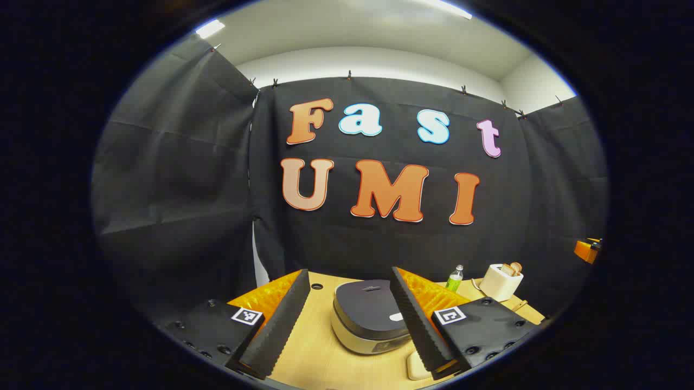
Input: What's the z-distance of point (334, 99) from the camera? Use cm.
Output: 85.8 centimeters
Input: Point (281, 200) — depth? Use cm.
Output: 97.8 centimeters
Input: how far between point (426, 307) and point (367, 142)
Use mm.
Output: 865 millimeters
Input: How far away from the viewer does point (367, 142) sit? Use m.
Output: 0.840 meters
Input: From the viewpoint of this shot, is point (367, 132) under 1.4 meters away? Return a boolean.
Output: true
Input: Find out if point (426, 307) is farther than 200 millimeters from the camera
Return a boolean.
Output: false
